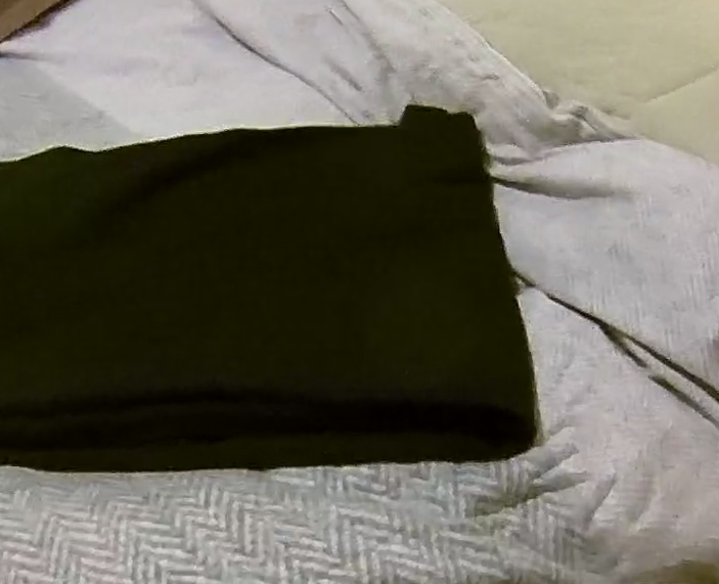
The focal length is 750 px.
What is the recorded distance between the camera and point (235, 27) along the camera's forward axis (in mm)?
668

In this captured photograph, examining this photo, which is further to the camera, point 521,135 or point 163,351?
point 521,135

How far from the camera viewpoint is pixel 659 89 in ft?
1.61

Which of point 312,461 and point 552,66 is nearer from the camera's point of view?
point 312,461

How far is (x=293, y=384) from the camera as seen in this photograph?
0.37 metres

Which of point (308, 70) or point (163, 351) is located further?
point (308, 70)

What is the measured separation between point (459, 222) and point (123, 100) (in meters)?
0.34

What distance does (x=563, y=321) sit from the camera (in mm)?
431

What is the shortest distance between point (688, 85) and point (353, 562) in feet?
1.27

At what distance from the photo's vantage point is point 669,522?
1.179ft

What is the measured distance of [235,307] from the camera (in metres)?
0.41

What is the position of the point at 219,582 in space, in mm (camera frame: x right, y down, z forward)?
(-59, 123, 301)

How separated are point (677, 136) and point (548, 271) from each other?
14.4cm

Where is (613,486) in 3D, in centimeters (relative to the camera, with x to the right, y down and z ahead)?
(13.2, 9.4, 36.5)

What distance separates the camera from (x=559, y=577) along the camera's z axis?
33.5cm

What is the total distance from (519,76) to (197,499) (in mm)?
381

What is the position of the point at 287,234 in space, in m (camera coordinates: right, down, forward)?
(-0.042, -0.035, 0.454)

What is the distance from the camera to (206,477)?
35.7 centimetres

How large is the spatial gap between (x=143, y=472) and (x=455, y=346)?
176mm

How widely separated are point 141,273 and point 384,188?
16.5 centimetres

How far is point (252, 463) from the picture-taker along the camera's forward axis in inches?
14.35
